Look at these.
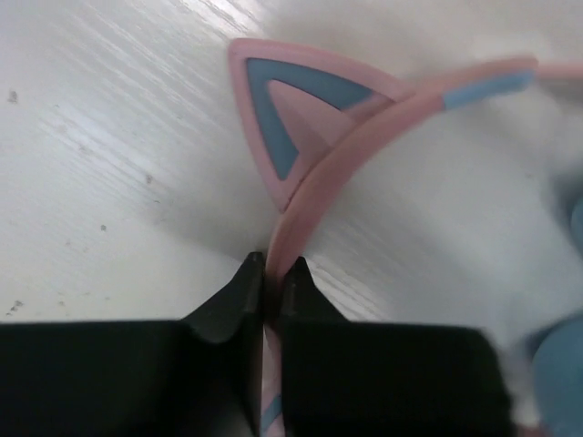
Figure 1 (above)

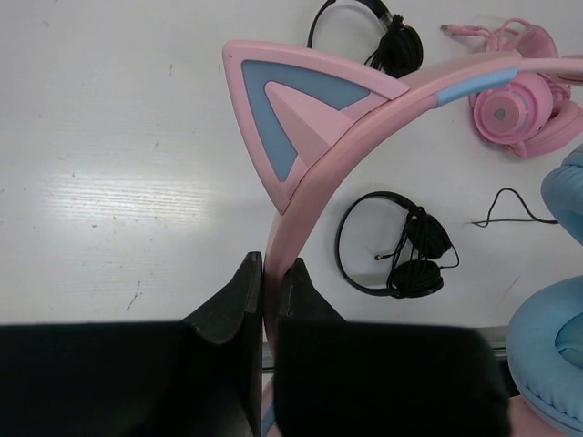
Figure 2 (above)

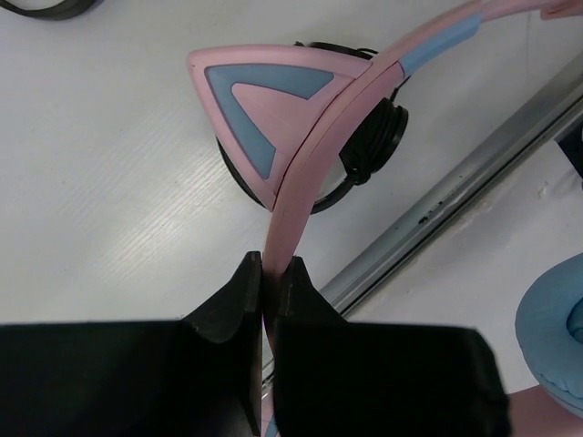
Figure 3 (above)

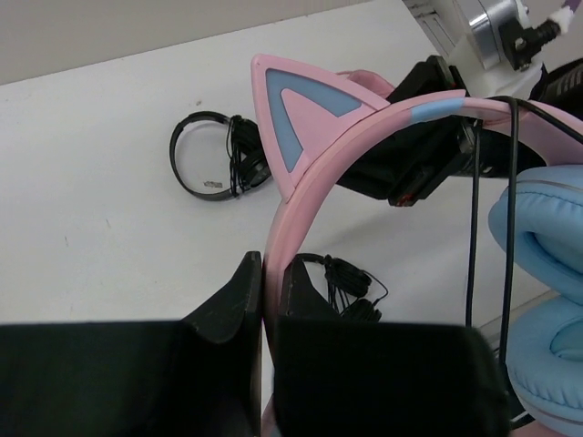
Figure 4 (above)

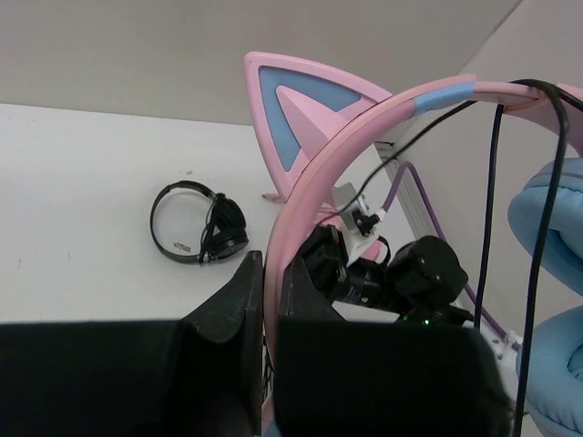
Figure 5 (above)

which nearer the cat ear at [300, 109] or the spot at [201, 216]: cat ear at [300, 109]
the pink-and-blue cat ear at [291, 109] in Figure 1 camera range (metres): 0.104
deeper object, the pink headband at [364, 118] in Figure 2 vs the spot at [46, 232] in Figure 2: spot at [46, 232] in Figure 2
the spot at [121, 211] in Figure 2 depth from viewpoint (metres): 0.459
